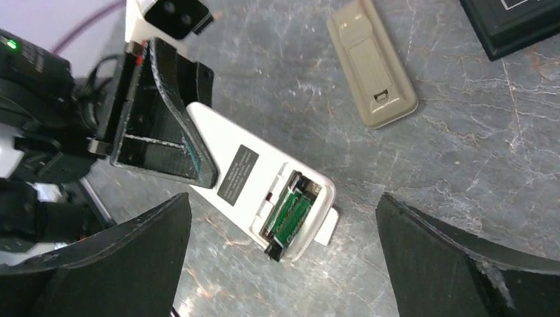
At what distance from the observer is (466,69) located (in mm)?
260

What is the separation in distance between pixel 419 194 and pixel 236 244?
19.4 centimetres

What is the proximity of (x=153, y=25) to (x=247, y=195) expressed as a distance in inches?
6.47

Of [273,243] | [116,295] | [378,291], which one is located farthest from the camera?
[378,291]

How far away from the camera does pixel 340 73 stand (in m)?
0.323

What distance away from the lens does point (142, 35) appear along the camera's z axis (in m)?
0.253

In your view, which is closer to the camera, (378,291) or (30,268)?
(30,268)

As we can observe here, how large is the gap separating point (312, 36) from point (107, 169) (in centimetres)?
38.4

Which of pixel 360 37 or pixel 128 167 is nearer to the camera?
pixel 128 167

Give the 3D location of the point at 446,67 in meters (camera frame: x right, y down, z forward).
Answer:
(0.141, -0.077, 0.269)

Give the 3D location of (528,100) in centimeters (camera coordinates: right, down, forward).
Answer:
(18.5, -4.3, 23.2)

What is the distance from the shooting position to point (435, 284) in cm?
8.9

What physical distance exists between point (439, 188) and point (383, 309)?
107 millimetres

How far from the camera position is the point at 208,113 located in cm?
22.6

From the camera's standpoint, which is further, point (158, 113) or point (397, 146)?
point (397, 146)

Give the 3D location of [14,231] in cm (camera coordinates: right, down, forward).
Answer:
(-32.7, 9.0, 39.8)

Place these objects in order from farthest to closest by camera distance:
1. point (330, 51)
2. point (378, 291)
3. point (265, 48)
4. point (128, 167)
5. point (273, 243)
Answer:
point (265, 48) → point (330, 51) → point (378, 291) → point (128, 167) → point (273, 243)

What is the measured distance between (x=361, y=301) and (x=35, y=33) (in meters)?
0.715

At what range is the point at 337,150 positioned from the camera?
307 mm

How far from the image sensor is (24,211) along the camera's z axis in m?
0.414

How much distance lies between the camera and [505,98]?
0.240 m

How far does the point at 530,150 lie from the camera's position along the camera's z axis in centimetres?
22.5

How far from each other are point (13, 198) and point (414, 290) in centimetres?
49.0
